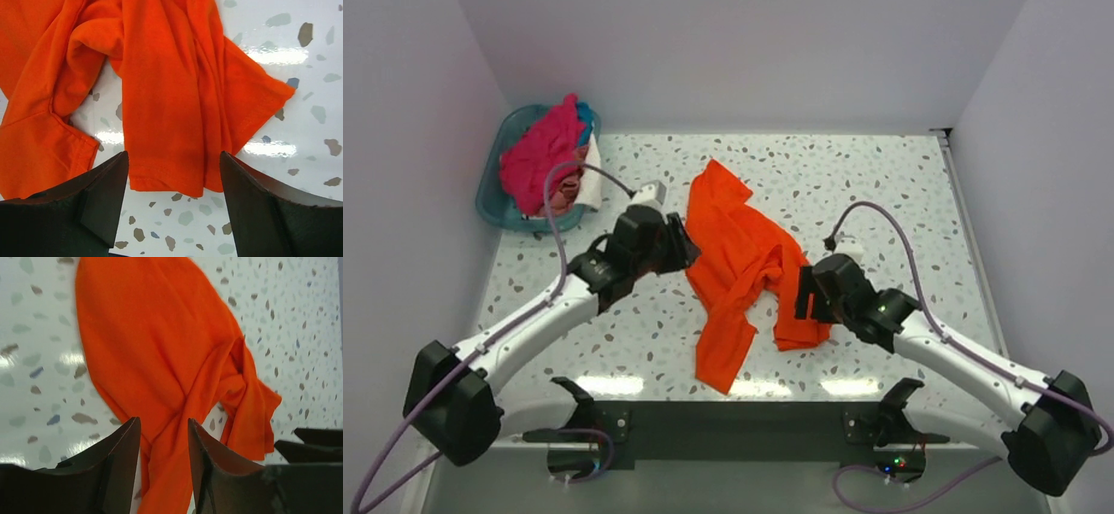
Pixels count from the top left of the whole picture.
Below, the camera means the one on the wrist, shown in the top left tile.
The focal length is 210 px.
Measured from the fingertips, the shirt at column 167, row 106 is 0.058 m away.
